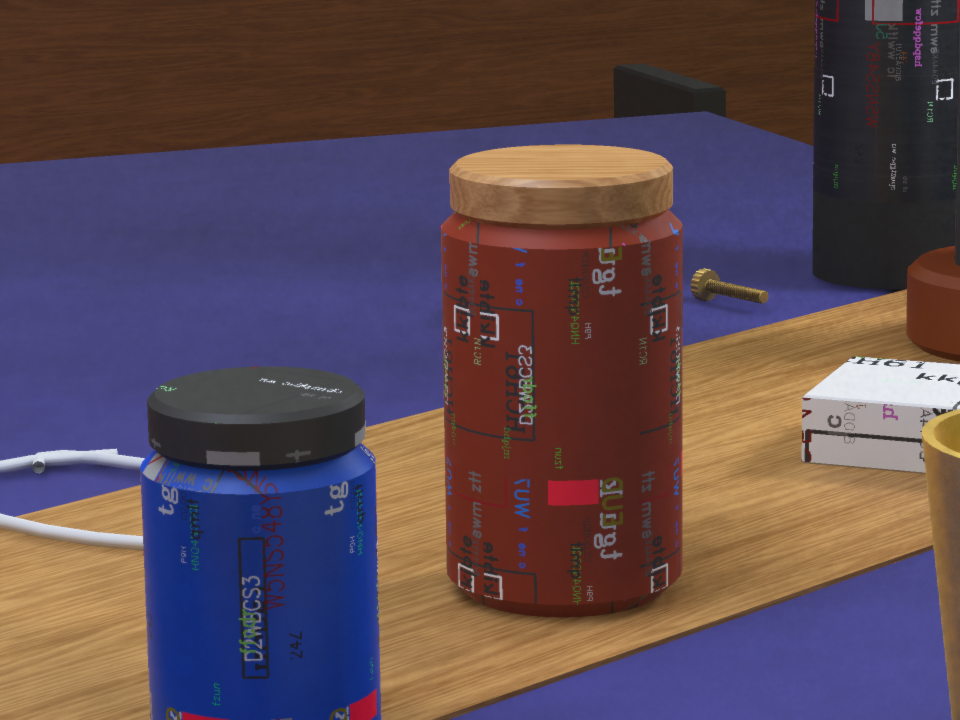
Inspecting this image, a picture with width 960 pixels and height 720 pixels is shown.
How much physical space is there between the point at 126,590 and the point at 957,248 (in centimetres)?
45.2

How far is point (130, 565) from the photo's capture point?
1024mm

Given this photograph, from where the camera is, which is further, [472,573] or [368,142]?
[368,142]

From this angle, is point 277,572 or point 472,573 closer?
point 277,572

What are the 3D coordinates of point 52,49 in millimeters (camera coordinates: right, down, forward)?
(-644, -468, 4722)

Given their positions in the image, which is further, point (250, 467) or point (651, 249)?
point (651, 249)

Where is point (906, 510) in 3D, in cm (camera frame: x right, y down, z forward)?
(14.6, 5.2, 107.4)

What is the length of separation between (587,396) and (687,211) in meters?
0.70

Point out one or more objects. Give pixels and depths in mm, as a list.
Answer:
- jar (260,548): 810 mm

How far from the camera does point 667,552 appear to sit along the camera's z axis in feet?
3.19

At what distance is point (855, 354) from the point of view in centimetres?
130.2

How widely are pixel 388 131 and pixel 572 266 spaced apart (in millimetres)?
4089

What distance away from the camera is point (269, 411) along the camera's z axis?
0.81 metres

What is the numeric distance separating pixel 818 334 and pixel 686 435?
7.08 inches

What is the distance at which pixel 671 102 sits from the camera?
370.8 cm

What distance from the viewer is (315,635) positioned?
82.0 centimetres

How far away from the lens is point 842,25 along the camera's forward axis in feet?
4.63

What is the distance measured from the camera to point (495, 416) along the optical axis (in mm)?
950
